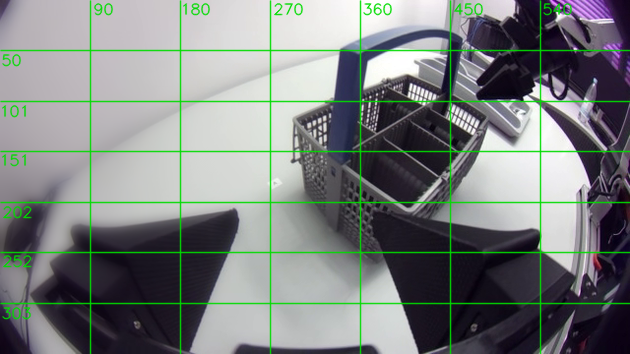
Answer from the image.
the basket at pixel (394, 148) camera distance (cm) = 20.8
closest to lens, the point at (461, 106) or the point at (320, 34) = point at (461, 106)
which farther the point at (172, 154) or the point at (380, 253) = point at (172, 154)
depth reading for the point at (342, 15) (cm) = 66.1
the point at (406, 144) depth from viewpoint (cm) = 24.7
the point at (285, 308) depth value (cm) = 19.5
